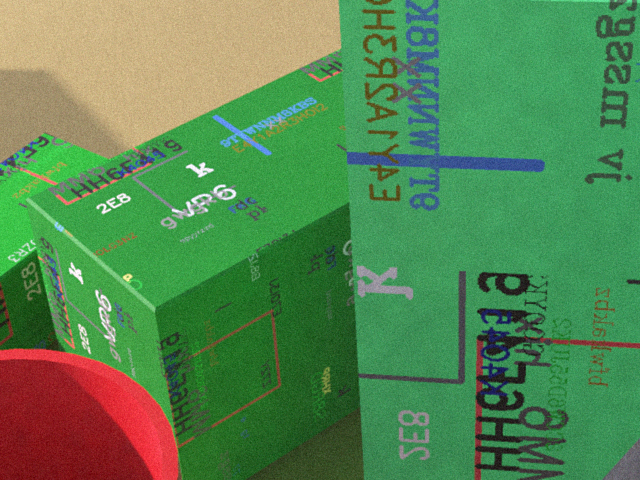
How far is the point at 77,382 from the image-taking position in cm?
30.3

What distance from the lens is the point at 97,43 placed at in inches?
24.15

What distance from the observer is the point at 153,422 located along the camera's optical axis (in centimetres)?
28.6

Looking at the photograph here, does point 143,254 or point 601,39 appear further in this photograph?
point 143,254

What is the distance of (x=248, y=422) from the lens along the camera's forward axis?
0.405 meters

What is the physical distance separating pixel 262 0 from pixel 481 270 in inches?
15.92

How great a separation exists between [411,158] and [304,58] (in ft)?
1.196

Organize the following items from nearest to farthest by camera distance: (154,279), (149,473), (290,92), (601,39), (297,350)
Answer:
(601,39) → (149,473) → (154,279) → (297,350) → (290,92)

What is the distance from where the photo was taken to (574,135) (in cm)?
22.9

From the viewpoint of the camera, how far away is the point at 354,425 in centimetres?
43.1

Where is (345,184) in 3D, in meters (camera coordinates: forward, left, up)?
(0.396, -0.007, 0.015)

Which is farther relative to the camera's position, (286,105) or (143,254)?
(286,105)

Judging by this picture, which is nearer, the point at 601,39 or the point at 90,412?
the point at 601,39

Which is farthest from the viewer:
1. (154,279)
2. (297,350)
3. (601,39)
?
(297,350)

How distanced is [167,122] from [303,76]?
0.135 m

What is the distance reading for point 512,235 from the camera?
0.243 meters

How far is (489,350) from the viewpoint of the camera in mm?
260

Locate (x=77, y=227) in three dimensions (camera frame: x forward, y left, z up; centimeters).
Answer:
(38.7, 6.5, 0.3)

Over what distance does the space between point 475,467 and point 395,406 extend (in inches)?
0.84

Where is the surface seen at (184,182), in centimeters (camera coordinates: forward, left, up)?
(40.0, 3.7, 1.6)

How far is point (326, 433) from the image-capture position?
1.409ft

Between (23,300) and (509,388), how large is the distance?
0.724 feet
